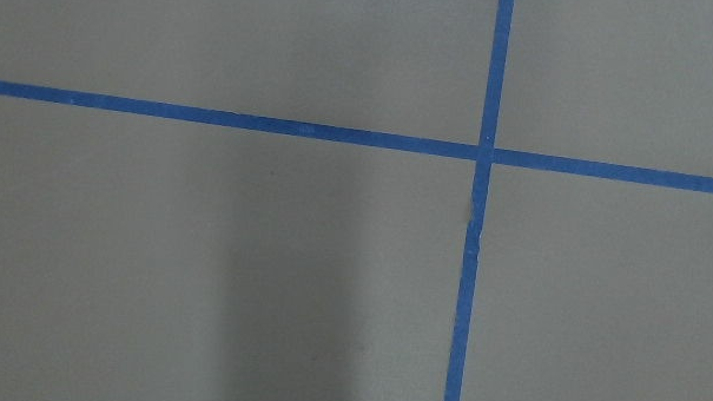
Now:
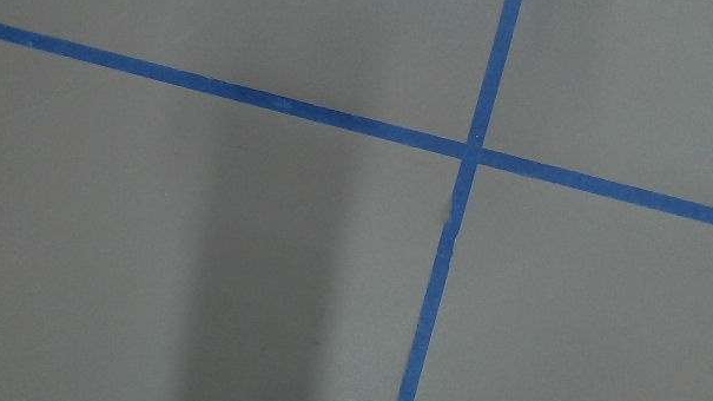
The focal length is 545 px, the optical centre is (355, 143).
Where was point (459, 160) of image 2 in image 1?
[473, 162]
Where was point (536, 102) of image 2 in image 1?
[537, 100]
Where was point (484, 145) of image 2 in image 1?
[496, 145]
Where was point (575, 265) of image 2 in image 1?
[594, 247]
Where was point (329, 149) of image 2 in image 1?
[353, 165]
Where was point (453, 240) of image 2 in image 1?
[477, 236]
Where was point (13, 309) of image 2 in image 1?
[75, 349]
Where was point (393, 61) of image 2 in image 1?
[402, 79]
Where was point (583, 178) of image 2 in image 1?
[590, 165]
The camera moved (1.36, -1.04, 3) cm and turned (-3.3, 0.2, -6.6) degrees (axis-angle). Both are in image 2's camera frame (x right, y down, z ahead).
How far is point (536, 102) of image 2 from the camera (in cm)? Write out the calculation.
Match in image 1: (537, 100)
Lens distortion: small
Without the rotation = (537, 100) rotated by (3.3, -0.2, 6.6) degrees = (541, 90)
Parallax in y = 90 - 102 = -12 px
Pixels from centre = 90 - 143 = -53 px
Depth = (focal length * move down - pixels from centre * move ahead) / parallax = (545 * (-1.04) - (-53) * 3) / (-12) = (-566.8 - (-159)) / (-12) = -407.8 / (-12) = 34.0 cm
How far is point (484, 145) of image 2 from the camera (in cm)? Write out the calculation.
Match in image 1: (496, 145)
Lens distortion: small
Without the rotation = (496, 145) rotated by (3.3, -0.2, 6.6) degrees = (495, 130)
Parallax in y = 130 - 145 = -15 px
Pixels from centre = 130 - 143 = -13 px
Depth = (focal length * move down - pixels from centre * move ahead) / parallax = (545 * (-1.04) - (-13) * 3) / (-15) = (-566.8 - (-39)) / (-15) = -527.8 / (-15) = 35.2 cm
